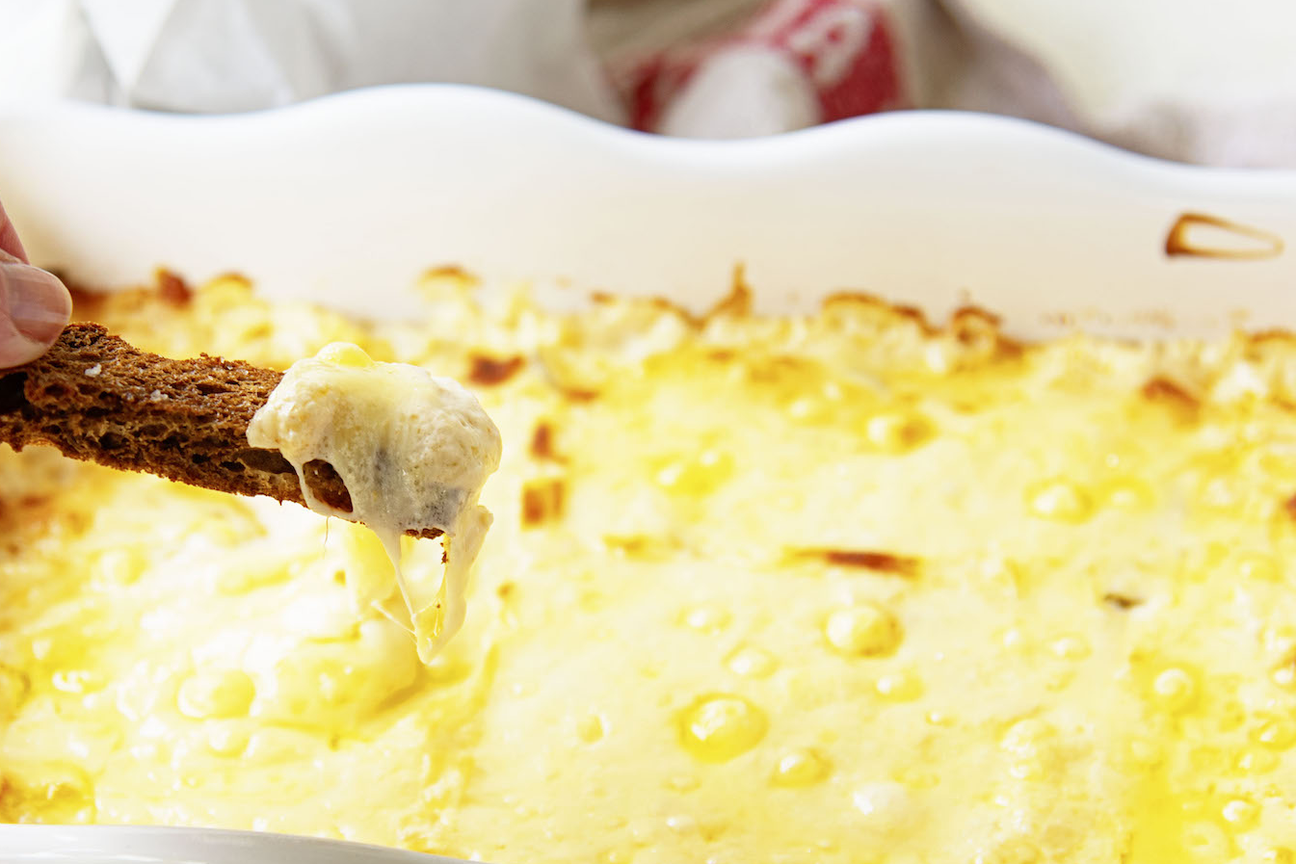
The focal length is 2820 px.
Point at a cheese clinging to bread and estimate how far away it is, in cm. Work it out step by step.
Pixel: (392, 462)
Edge pixels: (316, 354), (463, 618)
Size in pixels = sqrt((463 - 316)^2 + (618 - 354)^2) = 302 px
Actual size: about 4.4 cm
Distance from the camera = focal length * actual size / size in pixels = 2820 * 4.4 / 302 = 41.1 cm
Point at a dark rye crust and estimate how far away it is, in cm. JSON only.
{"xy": [119, 416], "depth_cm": 42.3}
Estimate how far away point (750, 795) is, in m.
0.46
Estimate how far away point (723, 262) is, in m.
0.53
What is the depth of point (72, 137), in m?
0.53
